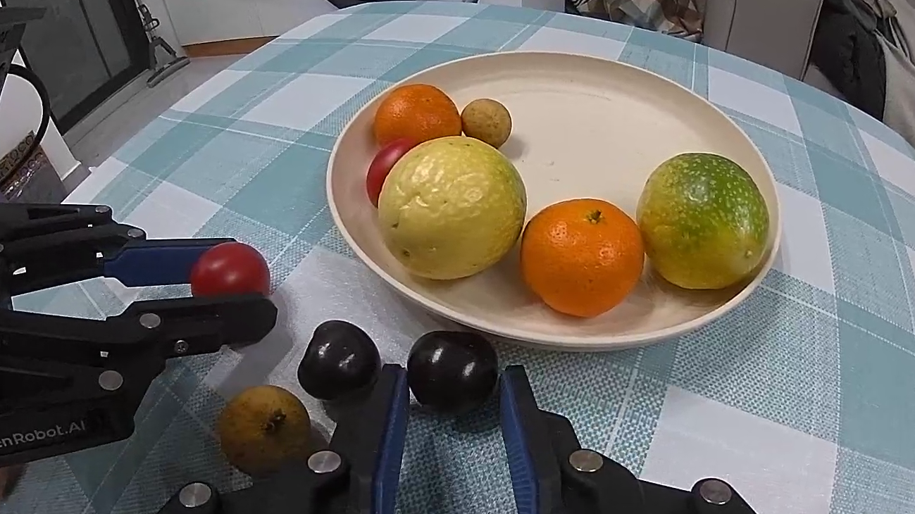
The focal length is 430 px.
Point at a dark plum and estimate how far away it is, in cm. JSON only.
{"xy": [451, 371], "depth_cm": 11.6}
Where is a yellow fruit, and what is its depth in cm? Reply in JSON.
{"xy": [451, 205], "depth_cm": 12.3}
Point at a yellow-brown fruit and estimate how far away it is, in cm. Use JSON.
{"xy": [265, 427], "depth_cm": 10.5}
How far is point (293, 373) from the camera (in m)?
0.143
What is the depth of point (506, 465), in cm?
11.8
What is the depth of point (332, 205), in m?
0.153
